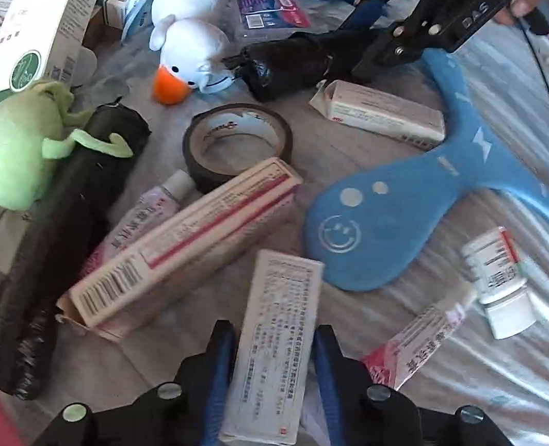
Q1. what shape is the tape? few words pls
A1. round ring, open in the middle

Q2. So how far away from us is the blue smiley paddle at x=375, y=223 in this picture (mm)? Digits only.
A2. 143

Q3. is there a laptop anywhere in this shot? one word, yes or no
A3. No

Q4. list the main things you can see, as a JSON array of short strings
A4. ["blue paddle-shaped item with smiley face", "roll of tape", "printed cartons", "pink and white tubes", "green plush toy", "white toy with orange part", "black wrapped items", "black gripper jaws", "grey wrinkled sheet"]

